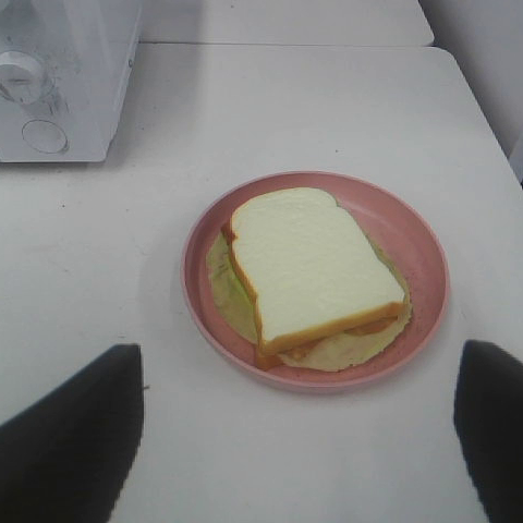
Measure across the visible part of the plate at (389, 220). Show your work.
True span ~ 20.0 cm
Edges: (181, 282), (448, 282)
Apparent span = 448 - 181 = 267 px
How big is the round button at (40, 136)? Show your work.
True span ~ 3.6 cm
Edges: (23, 136), (65, 136)
Apparent span = 65 - 23 = 42 px
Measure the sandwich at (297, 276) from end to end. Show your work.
True span ~ 15.2 cm
Edges: (244, 202), (359, 363)
Apparent span = sqrt((359 - 244)**2 + (363 - 202)**2) = 198 px
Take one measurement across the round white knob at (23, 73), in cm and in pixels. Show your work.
True span ~ 3.8 cm
Edges: (11, 99), (32, 57)
Apparent span = sqrt((32 - 11)**2 + (99 - 57)**2) = 47 px
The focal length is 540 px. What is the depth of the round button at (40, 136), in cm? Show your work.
Depth = focal length * true span / apparent span = 540 * 3.6 / 42 = 46.3 cm
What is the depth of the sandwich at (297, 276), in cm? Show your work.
Depth = focal length * true span / apparent span = 540 * 15.2 / 198 = 41.5 cm
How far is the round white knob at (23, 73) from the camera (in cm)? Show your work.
Depth = focal length * true span / apparent span = 540 * 3.8 / 47 = 43.7 cm
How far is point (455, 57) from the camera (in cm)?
74.2
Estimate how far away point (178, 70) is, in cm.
64.6
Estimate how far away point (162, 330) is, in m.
0.409
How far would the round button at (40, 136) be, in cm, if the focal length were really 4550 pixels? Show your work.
Depth = focal length * true span / apparent span = 4550 * 3.6 / 42 = 390.0 cm
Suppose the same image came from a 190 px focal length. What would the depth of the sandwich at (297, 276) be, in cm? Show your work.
Depth = focal length * true span / apparent span = 190 * 15.2 / 198 = 14.6 cm
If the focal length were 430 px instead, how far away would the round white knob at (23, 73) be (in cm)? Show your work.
Depth = focal length * true span / apparent span = 430 * 3.8 / 47 = 34.8 cm
